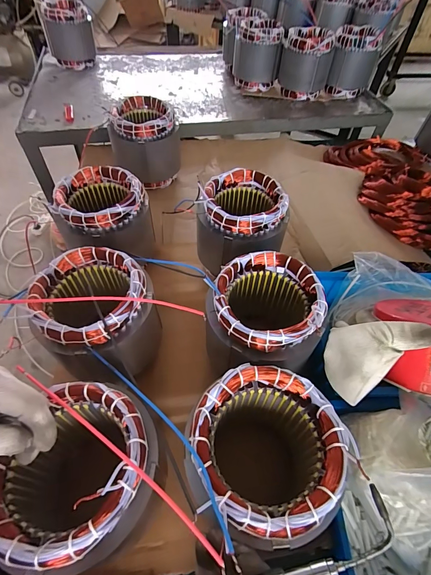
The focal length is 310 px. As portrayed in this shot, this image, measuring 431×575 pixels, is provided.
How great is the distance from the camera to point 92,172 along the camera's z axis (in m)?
0.546

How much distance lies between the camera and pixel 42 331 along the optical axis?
0.356 m

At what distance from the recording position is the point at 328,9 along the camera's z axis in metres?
1.375

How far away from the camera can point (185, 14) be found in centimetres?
170.2

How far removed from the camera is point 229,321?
35.9 cm

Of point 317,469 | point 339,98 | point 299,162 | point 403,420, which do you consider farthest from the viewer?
point 339,98

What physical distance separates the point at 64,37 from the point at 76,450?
52.11 inches

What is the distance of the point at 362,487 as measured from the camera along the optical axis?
32.2 centimetres

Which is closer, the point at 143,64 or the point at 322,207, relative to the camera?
the point at 322,207

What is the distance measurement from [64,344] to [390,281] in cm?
48.3

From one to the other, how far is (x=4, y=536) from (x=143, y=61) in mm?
1507

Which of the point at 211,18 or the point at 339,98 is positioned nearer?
the point at 339,98

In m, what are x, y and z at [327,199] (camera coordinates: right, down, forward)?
(0.260, -0.202, 0.710)

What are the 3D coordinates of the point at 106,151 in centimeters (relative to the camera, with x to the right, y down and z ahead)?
(-31.3, -39.1, 88.4)

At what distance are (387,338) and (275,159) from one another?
650 millimetres

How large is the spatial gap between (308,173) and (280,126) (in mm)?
297

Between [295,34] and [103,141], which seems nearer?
[103,141]

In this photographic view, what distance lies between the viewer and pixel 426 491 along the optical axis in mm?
297

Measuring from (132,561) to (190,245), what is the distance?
1.658 feet

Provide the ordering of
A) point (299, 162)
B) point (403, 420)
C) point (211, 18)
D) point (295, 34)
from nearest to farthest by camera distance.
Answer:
point (403, 420) < point (299, 162) < point (295, 34) < point (211, 18)

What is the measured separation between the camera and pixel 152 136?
2.194 ft

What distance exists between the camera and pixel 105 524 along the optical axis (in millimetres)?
239

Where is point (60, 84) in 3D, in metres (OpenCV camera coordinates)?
(-0.537, -0.707, 1.070)
